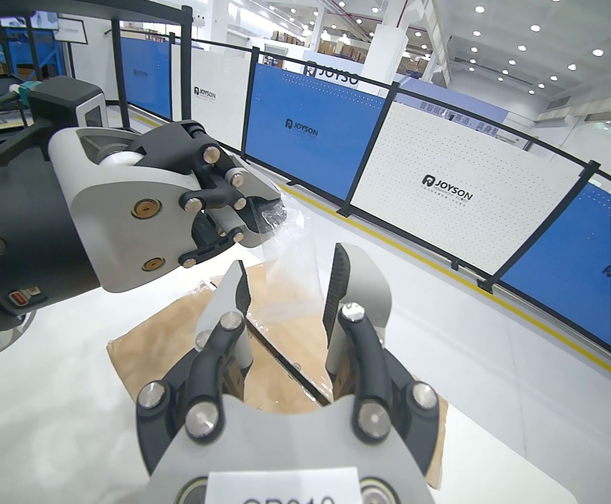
Comparing the spot at (446, 340) with the spot at (404, 117), the object at greater depth is the spot at (404, 117).
Along the optical axis, the spot at (445, 215) is offset behind the spot at (107, 207) by 1.92 m.
The spot at (364, 109) has a depth from the camera of 1.98 m.
